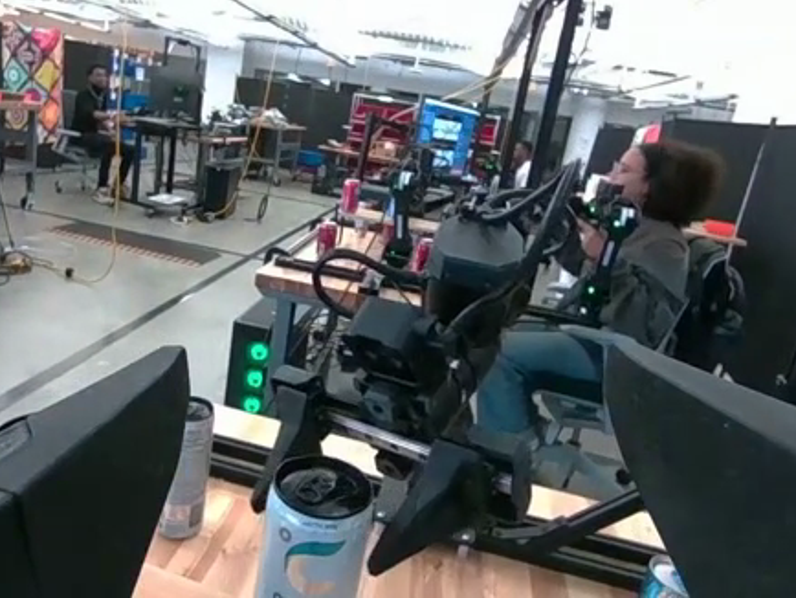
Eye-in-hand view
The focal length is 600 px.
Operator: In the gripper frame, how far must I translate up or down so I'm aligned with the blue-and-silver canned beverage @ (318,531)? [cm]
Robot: Down 20.3cm.
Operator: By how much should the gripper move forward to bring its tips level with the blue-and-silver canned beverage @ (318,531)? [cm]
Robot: 17.5cm.
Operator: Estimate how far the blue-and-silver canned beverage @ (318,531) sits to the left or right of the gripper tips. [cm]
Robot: Left 2.3cm.
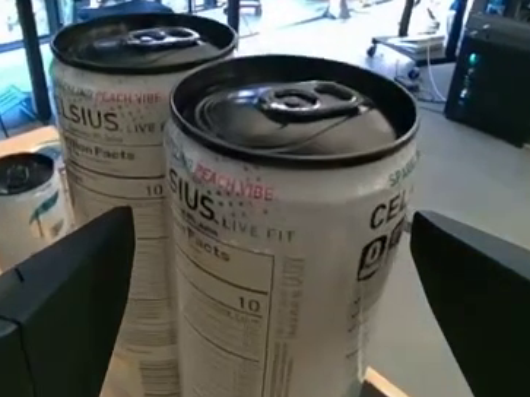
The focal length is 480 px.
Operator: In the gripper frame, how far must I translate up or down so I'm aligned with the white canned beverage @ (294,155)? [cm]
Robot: Up 2.1cm.
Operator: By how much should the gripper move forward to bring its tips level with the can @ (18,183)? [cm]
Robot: 20.7cm.
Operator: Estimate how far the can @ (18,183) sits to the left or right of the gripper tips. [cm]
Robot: Left 16.8cm.
